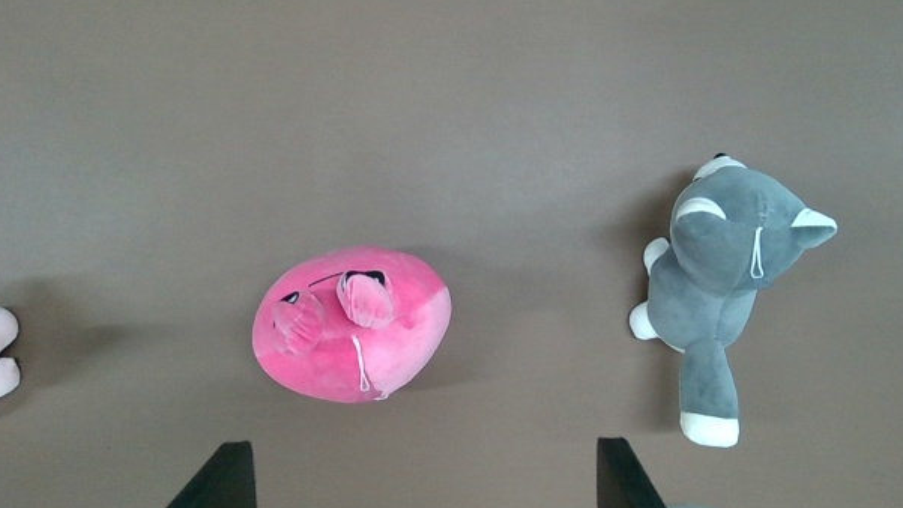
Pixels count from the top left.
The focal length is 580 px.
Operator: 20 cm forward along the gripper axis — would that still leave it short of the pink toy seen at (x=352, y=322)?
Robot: Yes
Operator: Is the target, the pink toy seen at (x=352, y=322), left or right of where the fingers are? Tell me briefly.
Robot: left
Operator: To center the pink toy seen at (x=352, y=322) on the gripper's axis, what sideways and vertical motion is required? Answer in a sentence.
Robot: The gripper should go 7.9 cm to the left and 4.6 cm down.
